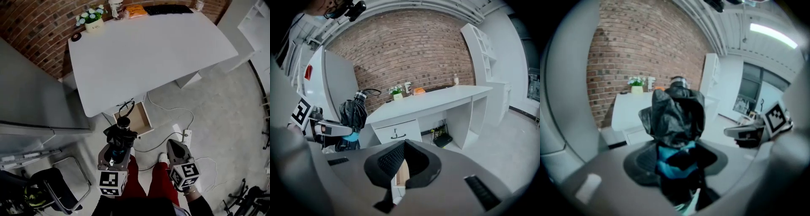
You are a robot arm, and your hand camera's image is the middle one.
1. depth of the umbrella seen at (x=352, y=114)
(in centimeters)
14.9
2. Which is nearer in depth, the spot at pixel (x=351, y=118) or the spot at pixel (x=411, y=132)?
spot at pixel (x=351, y=118)
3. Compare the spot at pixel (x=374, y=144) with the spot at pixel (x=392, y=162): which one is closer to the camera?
spot at pixel (x=392, y=162)
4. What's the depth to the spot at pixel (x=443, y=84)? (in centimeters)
87.2
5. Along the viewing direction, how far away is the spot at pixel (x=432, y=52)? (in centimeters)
72.0
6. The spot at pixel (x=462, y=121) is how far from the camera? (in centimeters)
53.8
